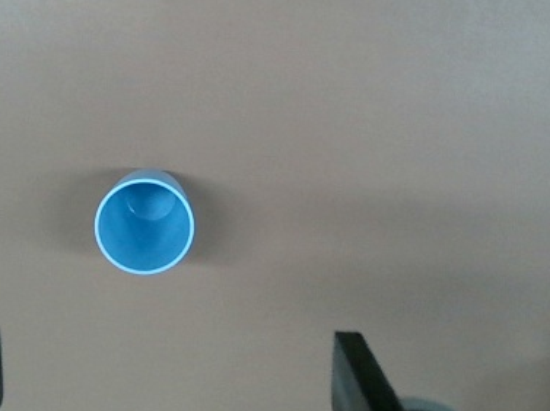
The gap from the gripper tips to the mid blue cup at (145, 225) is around 37.8 cm.
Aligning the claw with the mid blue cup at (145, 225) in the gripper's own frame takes 4.7 cm left and 6.5 cm down.
